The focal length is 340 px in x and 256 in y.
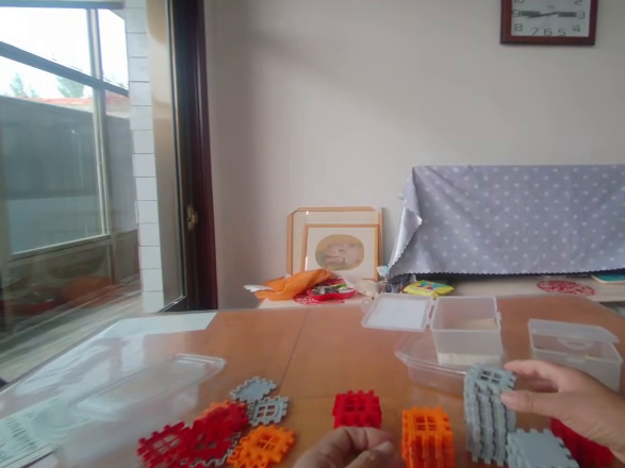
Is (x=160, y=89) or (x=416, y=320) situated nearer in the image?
(x=416, y=320)

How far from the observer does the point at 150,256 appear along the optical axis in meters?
1.879

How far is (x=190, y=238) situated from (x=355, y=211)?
0.790 m

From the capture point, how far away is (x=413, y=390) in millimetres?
595

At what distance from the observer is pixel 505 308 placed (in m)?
0.644

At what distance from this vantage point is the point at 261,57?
67.44 inches

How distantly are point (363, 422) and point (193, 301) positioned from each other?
62.11 inches

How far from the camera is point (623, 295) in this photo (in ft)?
4.769

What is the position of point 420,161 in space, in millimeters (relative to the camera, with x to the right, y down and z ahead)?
(649, -571, 1894)

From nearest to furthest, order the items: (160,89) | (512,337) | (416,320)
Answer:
(416,320)
(512,337)
(160,89)

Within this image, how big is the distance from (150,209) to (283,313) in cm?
114.5

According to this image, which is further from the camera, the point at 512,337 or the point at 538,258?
the point at 538,258

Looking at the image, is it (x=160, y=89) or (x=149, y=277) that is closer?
(x=160, y=89)

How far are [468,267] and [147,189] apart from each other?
1578 mm

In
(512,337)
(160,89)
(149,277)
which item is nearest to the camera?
(512,337)

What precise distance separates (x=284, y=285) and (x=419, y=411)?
4.427 ft

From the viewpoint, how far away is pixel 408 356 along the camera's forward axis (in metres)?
0.578

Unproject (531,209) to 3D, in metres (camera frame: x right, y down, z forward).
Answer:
(1.059, -0.145, 1.459)

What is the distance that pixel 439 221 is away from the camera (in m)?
1.524

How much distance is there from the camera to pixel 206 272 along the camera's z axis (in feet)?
6.077

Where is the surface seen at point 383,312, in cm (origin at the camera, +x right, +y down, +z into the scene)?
(12.5, 17.4, 59.7)

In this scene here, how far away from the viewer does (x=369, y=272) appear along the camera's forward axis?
175.6 centimetres

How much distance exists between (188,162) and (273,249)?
0.770 meters
